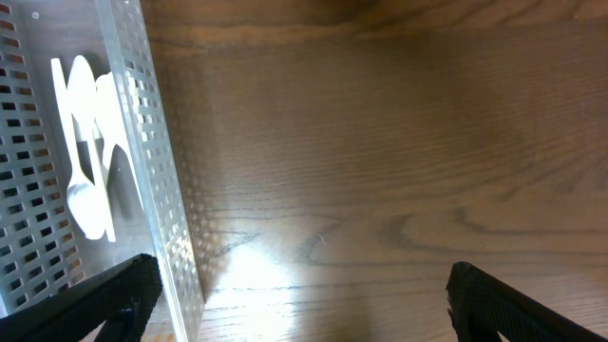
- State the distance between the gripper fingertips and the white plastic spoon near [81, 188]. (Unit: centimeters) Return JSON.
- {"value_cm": 27.6}
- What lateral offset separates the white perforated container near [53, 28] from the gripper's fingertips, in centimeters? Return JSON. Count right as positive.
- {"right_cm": -22.0}
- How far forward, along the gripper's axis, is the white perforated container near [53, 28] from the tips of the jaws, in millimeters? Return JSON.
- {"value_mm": 224}
